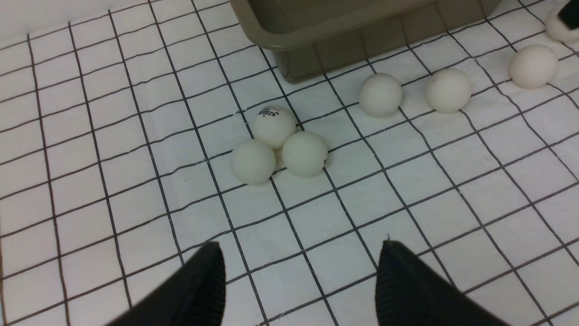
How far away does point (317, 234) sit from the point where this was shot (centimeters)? 34.1cm
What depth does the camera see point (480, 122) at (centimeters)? 38.6cm
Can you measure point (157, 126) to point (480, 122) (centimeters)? 31.1cm
